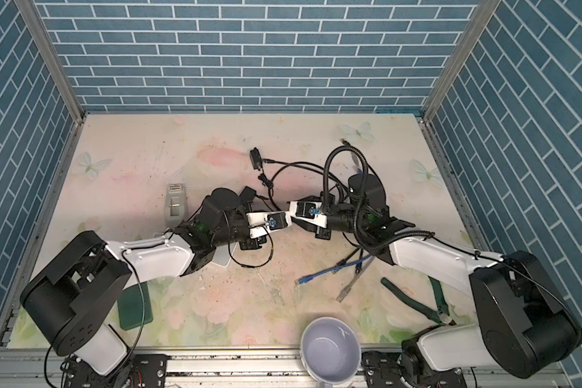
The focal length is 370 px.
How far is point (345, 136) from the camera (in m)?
1.185
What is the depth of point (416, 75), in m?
1.168
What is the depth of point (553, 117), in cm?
77.9
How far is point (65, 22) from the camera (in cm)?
101.6
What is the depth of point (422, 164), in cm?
112.0
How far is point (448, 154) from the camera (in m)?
1.186
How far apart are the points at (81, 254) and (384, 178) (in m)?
0.869
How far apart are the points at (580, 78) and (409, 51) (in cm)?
43.6
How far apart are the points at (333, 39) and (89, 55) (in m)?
0.721
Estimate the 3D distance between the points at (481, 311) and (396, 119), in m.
0.871
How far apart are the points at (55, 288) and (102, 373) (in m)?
0.258
